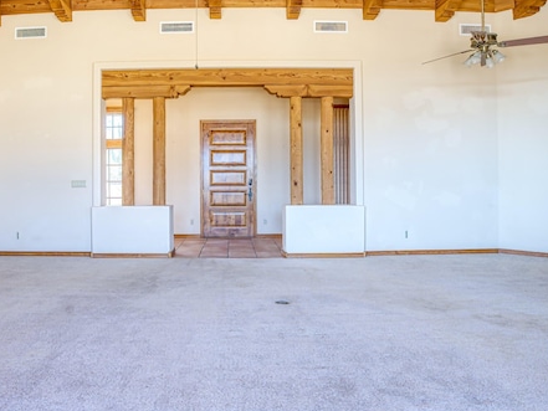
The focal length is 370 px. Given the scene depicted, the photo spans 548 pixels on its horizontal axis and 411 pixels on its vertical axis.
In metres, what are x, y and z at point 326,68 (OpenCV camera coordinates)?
(0.79, -2.13, 5.73)

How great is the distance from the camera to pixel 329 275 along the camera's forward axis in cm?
466

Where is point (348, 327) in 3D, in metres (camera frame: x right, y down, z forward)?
(0.56, 0.92, 2.97)

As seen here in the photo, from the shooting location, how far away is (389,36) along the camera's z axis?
19.1 feet

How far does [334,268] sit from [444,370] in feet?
8.77

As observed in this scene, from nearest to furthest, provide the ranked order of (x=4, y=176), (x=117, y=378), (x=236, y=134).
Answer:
(x=117, y=378)
(x=4, y=176)
(x=236, y=134)

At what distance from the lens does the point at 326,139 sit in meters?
5.86

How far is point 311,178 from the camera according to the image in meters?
7.89

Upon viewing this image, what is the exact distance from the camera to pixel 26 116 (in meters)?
5.41

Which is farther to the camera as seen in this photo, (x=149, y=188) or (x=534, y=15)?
(x=149, y=188)

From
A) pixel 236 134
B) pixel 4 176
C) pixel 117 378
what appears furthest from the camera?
pixel 236 134

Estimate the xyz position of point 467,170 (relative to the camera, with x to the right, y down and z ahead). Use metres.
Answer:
(2.98, -0.56, 6.00)

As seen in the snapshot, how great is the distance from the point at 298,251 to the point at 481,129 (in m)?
3.42

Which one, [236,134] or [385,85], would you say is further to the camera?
[236,134]

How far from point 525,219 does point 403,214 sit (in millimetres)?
1802

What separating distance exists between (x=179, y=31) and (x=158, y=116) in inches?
52.7

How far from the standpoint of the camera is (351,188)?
6.01 m

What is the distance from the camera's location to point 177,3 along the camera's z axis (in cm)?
541

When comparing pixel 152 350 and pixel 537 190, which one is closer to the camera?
pixel 152 350

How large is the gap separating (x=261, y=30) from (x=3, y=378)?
528 centimetres

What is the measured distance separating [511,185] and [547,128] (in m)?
0.95

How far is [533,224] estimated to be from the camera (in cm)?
594

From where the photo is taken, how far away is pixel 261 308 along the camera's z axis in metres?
3.37
